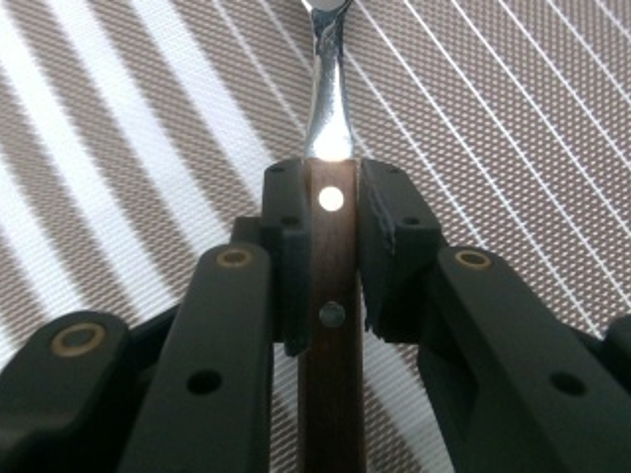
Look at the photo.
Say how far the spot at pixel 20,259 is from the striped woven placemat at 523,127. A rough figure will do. 0.15 m.
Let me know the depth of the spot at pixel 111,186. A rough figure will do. 0.12 m.
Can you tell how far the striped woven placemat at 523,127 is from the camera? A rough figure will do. 0.13 m.
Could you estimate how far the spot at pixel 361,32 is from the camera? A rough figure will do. 0.13 m.
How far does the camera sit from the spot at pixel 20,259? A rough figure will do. 0.12 m.
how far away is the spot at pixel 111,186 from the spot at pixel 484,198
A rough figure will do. 0.11 m.
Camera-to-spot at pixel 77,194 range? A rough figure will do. 0.12 m.
